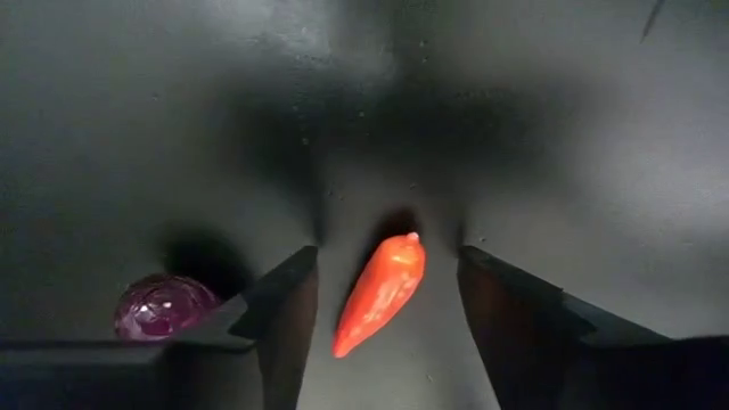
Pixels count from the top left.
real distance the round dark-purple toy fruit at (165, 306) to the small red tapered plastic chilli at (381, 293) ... 2.3 inches
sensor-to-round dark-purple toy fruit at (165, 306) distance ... 3.9 inches
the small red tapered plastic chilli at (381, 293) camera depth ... 4.1 inches
